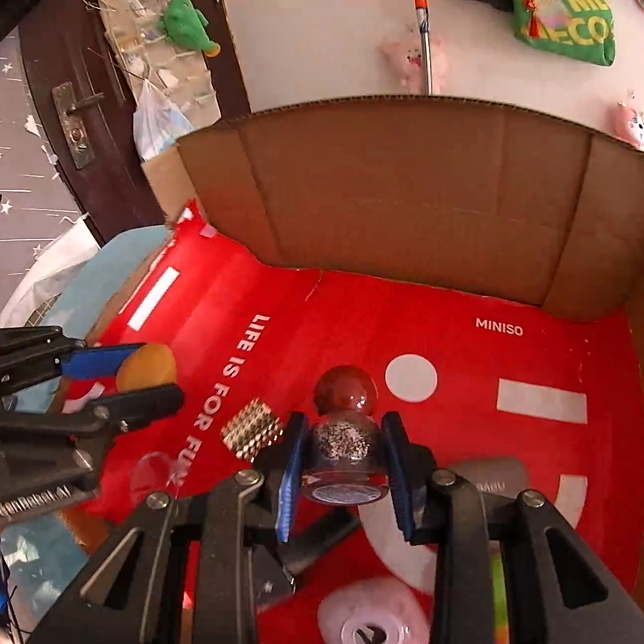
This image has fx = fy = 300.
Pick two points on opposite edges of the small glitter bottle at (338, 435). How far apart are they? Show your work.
Physical size ≈ 2.5 cm
Edge pixels: (311, 435), (381, 435)
Apparent size = 381 - 311 = 70 px
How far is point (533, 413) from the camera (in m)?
0.156
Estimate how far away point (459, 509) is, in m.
0.061
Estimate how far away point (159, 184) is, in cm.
18.3
